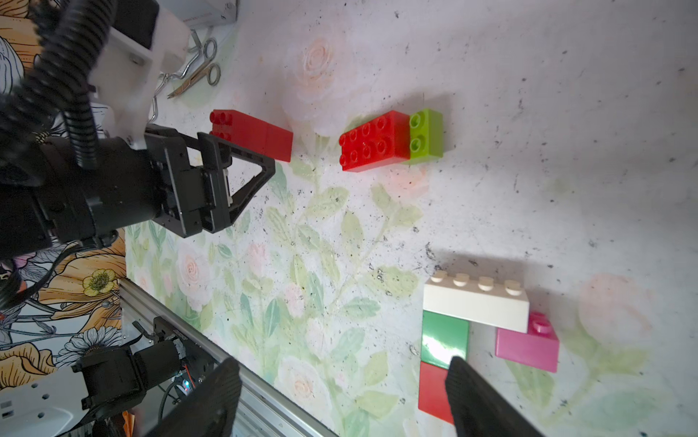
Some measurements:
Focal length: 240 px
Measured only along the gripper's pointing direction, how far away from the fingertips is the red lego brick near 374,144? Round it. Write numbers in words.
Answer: fourteen centimetres
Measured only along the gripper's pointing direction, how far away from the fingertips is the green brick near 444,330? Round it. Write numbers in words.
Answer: seven centimetres
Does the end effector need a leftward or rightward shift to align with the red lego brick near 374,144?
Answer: right
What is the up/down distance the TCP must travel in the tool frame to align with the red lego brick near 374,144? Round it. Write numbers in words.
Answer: six centimetres up
